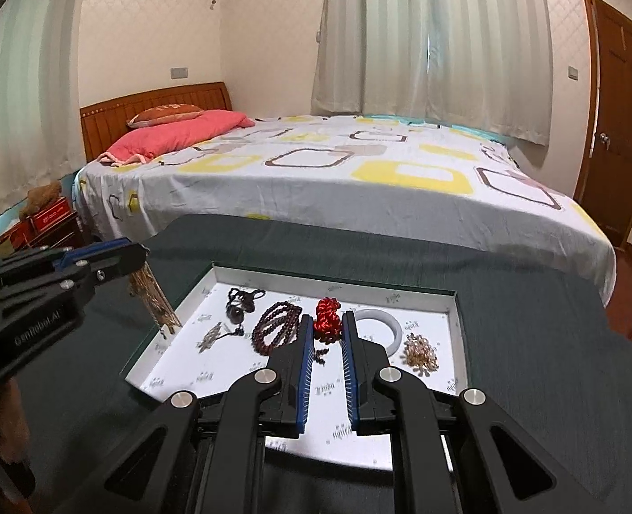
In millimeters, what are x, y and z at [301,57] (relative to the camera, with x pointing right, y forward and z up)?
(-124, 1613, 1453)

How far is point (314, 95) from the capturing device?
67.85 inches

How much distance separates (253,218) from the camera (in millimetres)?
584

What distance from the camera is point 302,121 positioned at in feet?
5.112

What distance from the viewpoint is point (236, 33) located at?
63.50 inches

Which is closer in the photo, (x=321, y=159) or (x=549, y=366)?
(x=549, y=366)

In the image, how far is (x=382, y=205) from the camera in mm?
496

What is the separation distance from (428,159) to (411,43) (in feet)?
4.007

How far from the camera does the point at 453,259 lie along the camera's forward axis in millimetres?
417

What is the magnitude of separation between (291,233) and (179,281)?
22.8 centimetres

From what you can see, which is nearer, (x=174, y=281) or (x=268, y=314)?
(x=268, y=314)

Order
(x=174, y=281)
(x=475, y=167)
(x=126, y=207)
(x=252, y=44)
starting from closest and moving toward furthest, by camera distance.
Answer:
(x=174, y=281) → (x=475, y=167) → (x=126, y=207) → (x=252, y=44)

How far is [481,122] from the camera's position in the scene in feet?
4.331

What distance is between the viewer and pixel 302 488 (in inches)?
6.20

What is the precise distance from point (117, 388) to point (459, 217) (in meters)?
0.576

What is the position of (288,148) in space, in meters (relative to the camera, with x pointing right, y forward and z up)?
(-0.095, 0.862, 0.362)

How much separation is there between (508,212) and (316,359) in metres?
0.415
